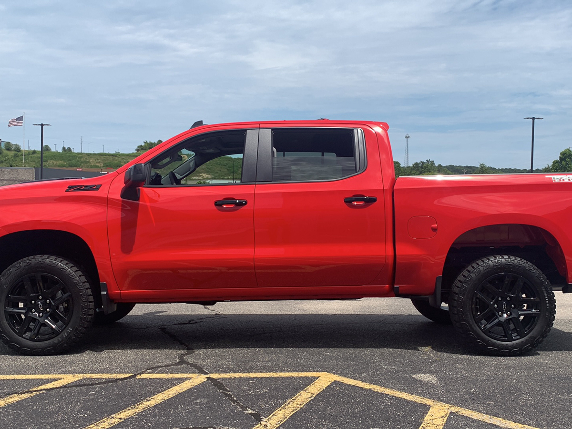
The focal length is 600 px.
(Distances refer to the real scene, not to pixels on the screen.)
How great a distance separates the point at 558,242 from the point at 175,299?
3.36 meters

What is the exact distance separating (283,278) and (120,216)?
1504mm

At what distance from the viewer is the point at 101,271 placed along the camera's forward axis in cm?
516

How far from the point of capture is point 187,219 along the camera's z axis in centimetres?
509

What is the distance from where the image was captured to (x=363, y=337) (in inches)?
233

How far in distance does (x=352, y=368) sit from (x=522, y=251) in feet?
6.99

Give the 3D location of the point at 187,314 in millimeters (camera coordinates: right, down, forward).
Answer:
(-1221, 1244, 7419)

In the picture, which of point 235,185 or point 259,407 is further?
point 235,185

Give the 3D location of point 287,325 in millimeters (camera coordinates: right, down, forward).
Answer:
(13, 1224, 6574)

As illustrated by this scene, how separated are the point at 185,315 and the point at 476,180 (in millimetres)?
3936

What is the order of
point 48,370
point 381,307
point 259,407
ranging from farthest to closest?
point 381,307, point 48,370, point 259,407

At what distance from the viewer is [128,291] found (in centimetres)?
520

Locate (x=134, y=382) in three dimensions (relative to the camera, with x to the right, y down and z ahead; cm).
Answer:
(-110, 123, 436)

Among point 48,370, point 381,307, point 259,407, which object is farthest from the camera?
point 381,307

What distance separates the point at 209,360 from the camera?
501 centimetres

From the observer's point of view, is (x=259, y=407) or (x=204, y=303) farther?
(x=204, y=303)

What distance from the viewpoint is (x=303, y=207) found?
5.08 metres

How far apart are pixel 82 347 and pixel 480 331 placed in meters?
3.59

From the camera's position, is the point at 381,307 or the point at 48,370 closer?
the point at 48,370

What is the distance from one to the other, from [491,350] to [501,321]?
0.86 feet

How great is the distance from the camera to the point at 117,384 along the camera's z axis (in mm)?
4298

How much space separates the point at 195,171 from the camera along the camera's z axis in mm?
5437

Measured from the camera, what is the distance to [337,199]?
5.09 m
